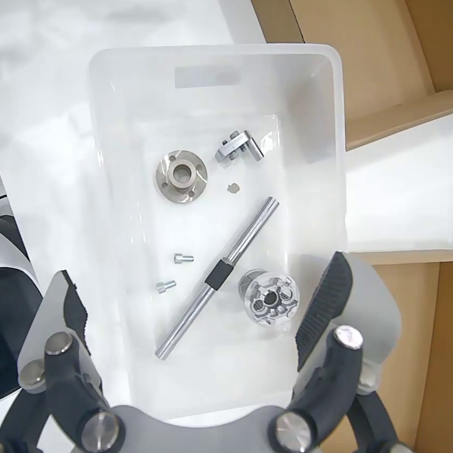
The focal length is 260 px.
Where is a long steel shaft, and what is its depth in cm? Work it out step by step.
Position in the image: (243, 241)
Endpoints: (157, 356), (275, 199)
Apparent size = sqrt((275 - 157)^2 + (356 - 199)^2) = 196 px
True size: about 23.3 cm
Depth = focal length * true size / apparent size = 260 * 23.3 / 196 = 30.9 cm
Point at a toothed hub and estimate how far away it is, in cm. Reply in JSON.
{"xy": [268, 298], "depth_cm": 26.4}
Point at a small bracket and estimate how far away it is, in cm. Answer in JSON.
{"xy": [240, 148], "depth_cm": 29.3}
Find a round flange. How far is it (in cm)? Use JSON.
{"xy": [182, 175], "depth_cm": 28.4}
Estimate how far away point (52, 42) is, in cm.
26.4
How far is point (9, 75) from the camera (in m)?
0.26
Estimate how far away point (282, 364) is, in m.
0.33
